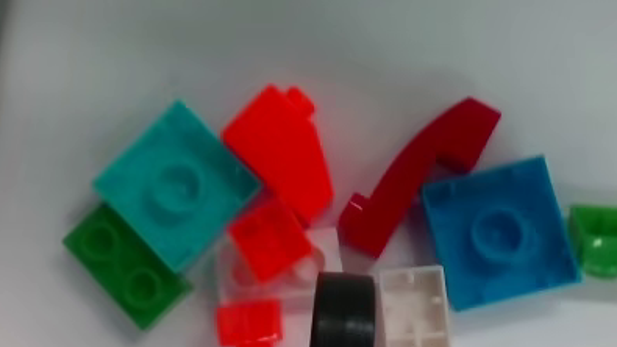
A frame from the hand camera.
Would panning the wrist camera slightly right bring the green block at pixel [110, 250] nearer the image centre?
Answer:
no
If the camera swivels sideways, in which direction, left or right, is the green block at pixel [110, 250] lost before it is ever centred?
Answer:
right
